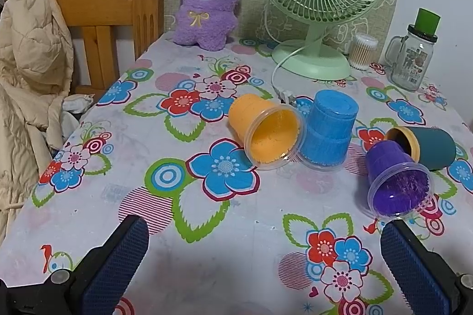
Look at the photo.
Q: Wiping the photo from its right edge toward its left edge, which gets reached sooner, the purple plush rabbit or the cotton-swab jar?
A: the cotton-swab jar
Q: To touch the blue cup, would the camera have to travel farther than the cotton-swab jar is from it?
A: no
Q: If a photographer sorted just the blue cup and the cotton-swab jar into near and far layers, would the cotton-swab jar go in the background or the foreground?
A: the background
Q: If the image is revealed gradually from the bottom up, which of the blue cup or the purple plush rabbit appears first?
A: the blue cup
Q: If a slot were just wide enough for the blue cup to pass through, could the purple plush rabbit pass through it too?
A: no
Q: If you edit the photo so the purple plush rabbit and the blue cup trade places, would the purple plush rabbit then be on the left or right of the blue cup?
A: right
